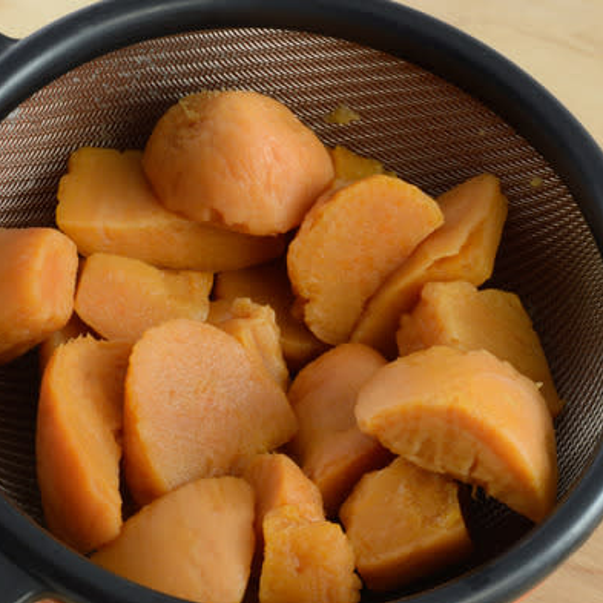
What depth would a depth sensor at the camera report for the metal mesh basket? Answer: 504 mm
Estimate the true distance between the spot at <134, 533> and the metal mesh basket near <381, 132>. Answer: 148 mm
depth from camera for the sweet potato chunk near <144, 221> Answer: 467 mm
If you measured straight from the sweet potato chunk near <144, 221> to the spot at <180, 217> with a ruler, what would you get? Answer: 10 mm
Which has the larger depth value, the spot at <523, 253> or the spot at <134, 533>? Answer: the spot at <523, 253>
